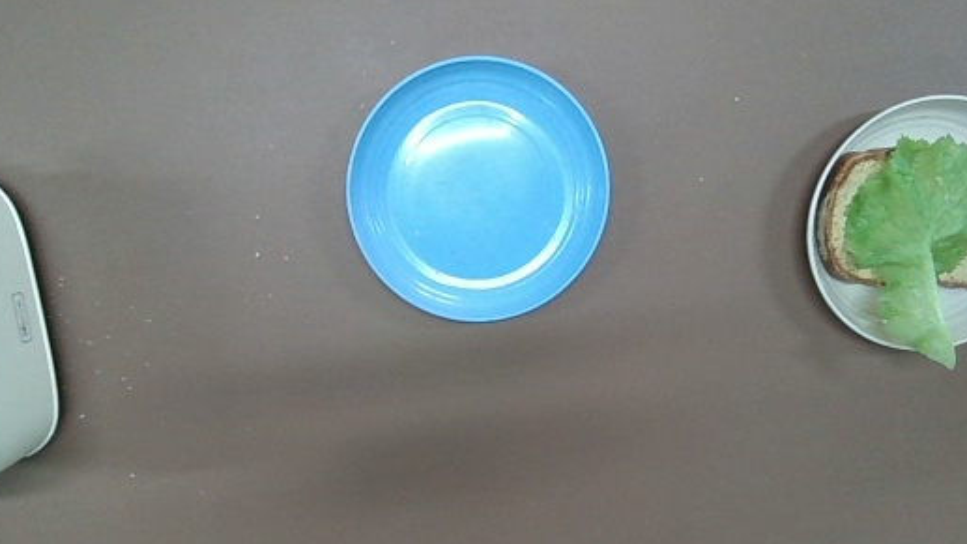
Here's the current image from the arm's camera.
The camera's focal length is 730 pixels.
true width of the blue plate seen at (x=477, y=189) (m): 0.201
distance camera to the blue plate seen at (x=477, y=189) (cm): 56.4
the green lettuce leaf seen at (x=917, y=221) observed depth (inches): 20.8
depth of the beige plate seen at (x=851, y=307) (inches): 22.8
